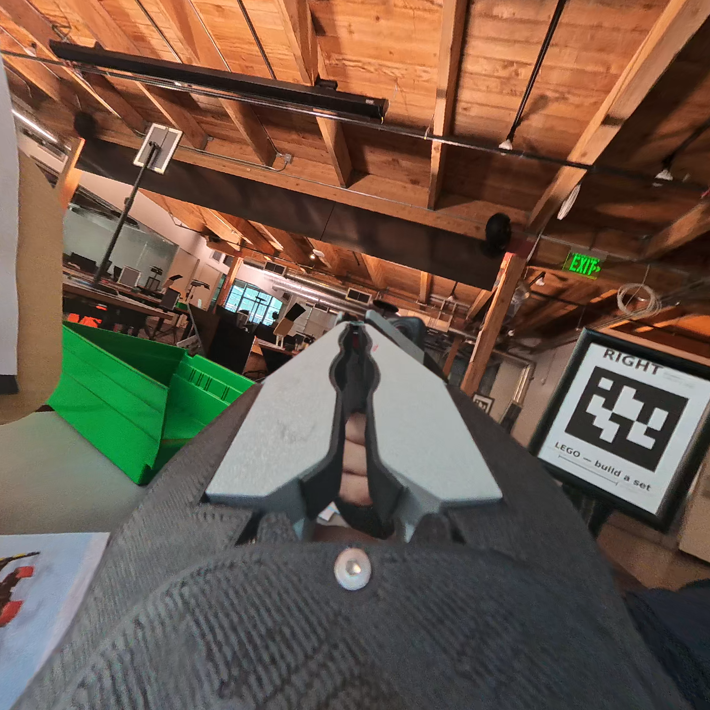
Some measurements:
depth of the point at (x=578, y=268)
[m] Number only. 3.52
Distance of the point at (x=189, y=165) from the lens? [m] Number only. 4.83
Estimate how far from the lens the point at (x=613, y=287) is. [m] Number only. 3.57
